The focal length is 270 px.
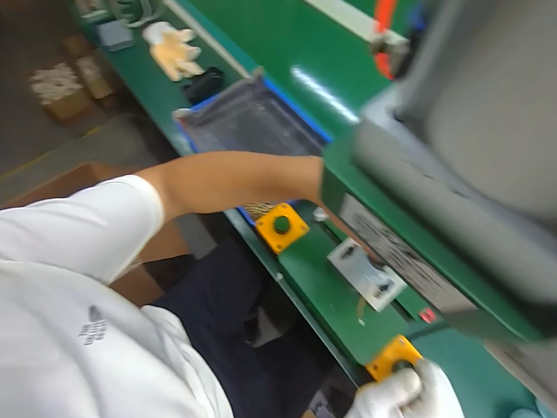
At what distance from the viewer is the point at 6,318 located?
0.691ft

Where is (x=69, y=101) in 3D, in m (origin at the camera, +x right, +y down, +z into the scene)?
(-1.262, -0.648, 1.626)

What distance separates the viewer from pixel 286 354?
0.68m

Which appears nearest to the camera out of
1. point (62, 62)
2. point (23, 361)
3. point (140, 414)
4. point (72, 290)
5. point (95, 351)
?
point (23, 361)

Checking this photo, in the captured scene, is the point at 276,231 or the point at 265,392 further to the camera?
the point at 265,392

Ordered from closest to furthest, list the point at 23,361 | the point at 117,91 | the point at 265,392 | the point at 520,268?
the point at 520,268, the point at 23,361, the point at 265,392, the point at 117,91

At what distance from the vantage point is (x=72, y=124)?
170.7 centimetres

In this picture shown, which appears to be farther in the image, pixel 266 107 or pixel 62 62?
pixel 62 62

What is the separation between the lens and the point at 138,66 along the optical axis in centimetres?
75.0

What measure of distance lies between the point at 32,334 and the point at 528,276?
340 mm

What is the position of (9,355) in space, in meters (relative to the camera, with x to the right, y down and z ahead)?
(-0.208, 0.114, 0.208)

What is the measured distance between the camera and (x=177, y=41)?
758mm

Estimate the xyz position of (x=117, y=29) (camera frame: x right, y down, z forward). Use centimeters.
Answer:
(-45.4, -50.6, 75.9)

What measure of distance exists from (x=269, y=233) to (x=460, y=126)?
1.153 feet

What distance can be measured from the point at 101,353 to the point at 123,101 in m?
1.54

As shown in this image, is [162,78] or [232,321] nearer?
[232,321]

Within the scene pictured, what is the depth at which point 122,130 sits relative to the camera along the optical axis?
161.0cm

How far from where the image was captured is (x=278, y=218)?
44.8cm

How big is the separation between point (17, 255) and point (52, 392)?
0.395 feet

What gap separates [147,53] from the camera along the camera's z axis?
2.509 ft

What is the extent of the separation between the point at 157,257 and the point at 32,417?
0.75 m

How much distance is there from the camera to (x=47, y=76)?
159.6 cm

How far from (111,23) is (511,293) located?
3.320 feet
